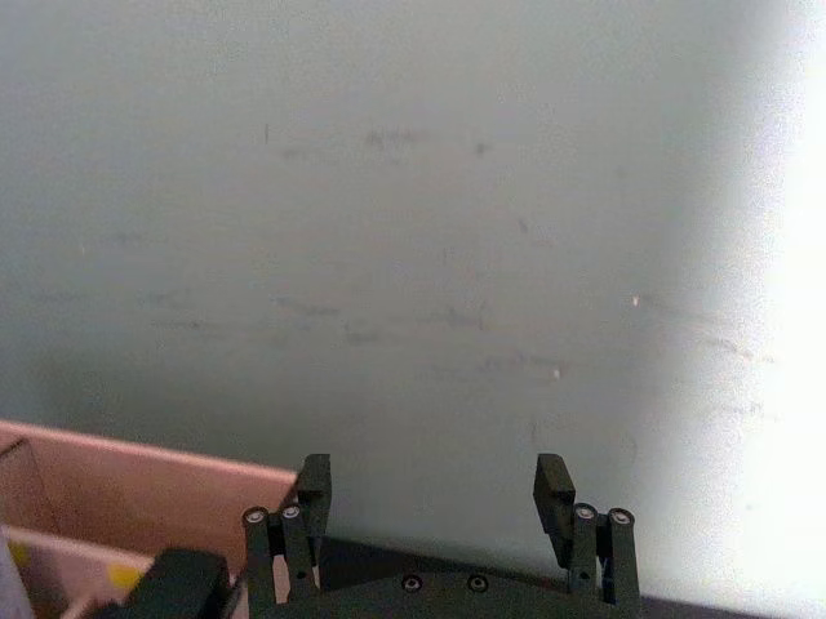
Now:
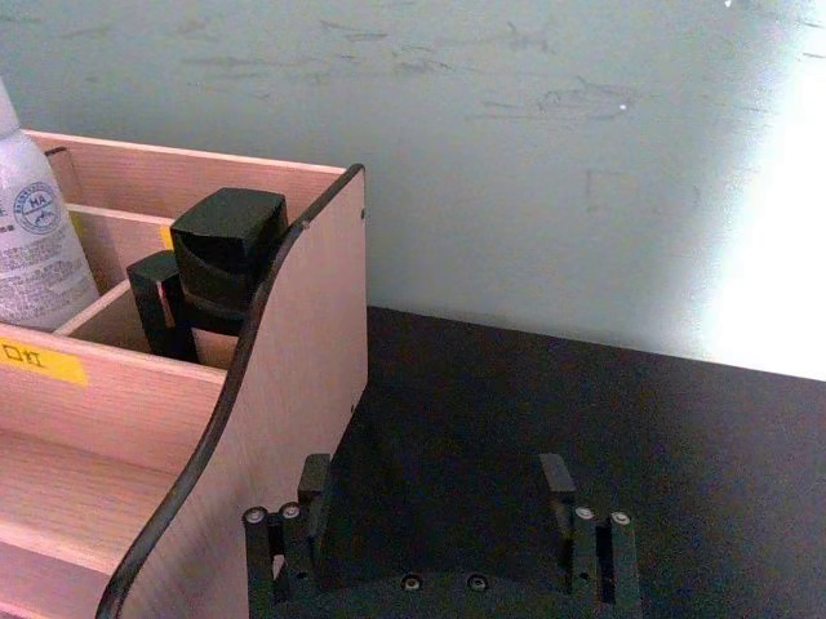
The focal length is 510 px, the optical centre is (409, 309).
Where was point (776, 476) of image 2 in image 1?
out of view
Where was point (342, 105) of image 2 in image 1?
[300, 364]
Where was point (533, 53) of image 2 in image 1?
[471, 330]
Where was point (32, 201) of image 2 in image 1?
out of view
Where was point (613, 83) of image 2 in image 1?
[545, 355]
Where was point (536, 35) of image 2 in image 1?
[472, 317]
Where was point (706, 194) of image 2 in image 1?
[642, 444]
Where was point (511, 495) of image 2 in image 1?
out of view
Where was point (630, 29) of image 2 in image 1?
[554, 315]
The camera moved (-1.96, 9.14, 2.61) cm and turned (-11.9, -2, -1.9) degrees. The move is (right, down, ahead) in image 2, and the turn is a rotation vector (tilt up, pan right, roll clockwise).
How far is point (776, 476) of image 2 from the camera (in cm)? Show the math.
Match in image 1: out of view, so can't triangulate
Depth by eye ≈ 26.8 cm
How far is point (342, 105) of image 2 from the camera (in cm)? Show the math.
Match in image 1: (300, 364)
Lens distortion: small
Corrected for the turn = (300, 364) rotated by (11.9, 2, 1.9) degrees = (319, 254)
Disparity in y = 254 − 105 = 149 px
Pixels from centre = 254 − 309 = -55 px
Depth = (focal length × move down − pixels from centre × move ahead) ÷ disparity = (510 × 9.14 − (-55) × 2.61) ÷ 149 = (4661.4 − (-143.55)) ÷ 149 = 4804.95 ÷ 149 = 32.2 cm
